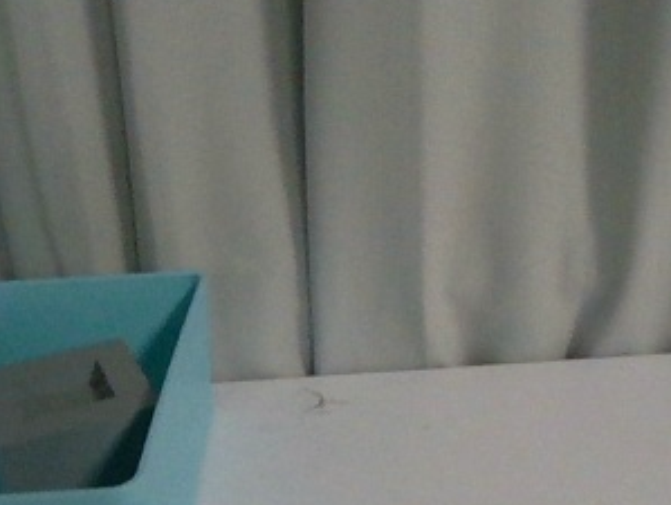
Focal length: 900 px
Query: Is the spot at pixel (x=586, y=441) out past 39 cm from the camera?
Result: Yes.
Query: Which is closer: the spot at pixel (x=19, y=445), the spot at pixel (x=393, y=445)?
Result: The spot at pixel (x=19, y=445).
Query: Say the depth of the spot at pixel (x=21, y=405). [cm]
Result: 49.3 cm.
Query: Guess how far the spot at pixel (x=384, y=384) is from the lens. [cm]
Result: 64.6 cm.
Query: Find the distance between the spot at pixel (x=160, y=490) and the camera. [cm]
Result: 42.7 cm.
